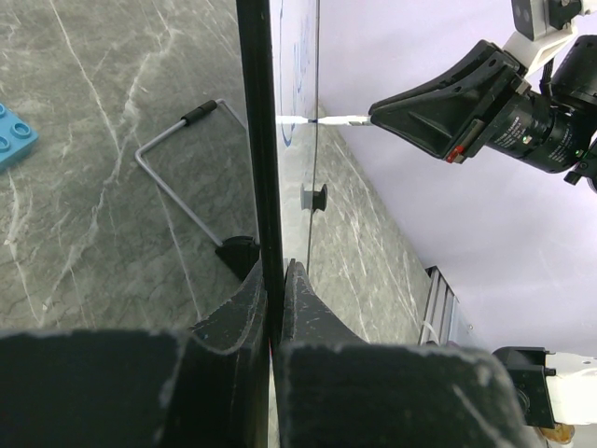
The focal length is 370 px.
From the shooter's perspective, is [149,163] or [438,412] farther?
[149,163]

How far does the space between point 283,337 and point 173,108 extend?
32.3 centimetres

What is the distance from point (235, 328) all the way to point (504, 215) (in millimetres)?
649

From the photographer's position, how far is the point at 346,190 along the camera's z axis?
553 millimetres

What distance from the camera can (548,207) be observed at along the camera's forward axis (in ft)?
1.92

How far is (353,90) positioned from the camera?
24.42 inches

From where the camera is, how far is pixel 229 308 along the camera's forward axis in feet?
0.32

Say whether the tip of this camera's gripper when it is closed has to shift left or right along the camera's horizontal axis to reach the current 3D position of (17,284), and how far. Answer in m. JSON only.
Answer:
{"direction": "left", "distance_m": 0.151}

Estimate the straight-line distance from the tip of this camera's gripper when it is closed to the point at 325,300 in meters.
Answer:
0.27

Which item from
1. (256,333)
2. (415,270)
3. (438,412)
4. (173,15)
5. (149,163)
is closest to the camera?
(438,412)

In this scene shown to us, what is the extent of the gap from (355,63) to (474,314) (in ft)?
1.72

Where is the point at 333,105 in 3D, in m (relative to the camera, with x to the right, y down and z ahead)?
(0.064, -0.214, 0.643)

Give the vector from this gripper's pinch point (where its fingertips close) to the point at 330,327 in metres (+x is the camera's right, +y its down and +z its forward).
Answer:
(0.014, 0.005, -0.066)

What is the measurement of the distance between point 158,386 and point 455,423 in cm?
2.6

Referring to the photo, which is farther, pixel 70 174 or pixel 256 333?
pixel 70 174

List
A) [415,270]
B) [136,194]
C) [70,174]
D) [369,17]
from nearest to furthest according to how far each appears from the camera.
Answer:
[70,174]
[136,194]
[369,17]
[415,270]

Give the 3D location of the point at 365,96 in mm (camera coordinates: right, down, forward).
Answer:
(115, -220, 617)

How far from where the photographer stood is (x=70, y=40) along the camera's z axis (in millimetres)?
290

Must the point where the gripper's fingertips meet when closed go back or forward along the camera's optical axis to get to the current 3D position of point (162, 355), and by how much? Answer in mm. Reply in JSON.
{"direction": "back", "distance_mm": 116}

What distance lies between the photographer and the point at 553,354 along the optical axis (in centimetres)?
41.1

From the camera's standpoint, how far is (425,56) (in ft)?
1.83

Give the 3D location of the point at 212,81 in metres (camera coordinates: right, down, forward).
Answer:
(-0.096, -0.163, 0.410)

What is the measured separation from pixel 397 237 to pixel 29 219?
1.738 ft

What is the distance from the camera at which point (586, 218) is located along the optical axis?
571 millimetres

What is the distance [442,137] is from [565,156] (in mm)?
119

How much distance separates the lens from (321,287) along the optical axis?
16.16 inches

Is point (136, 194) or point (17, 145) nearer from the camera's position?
point (17, 145)
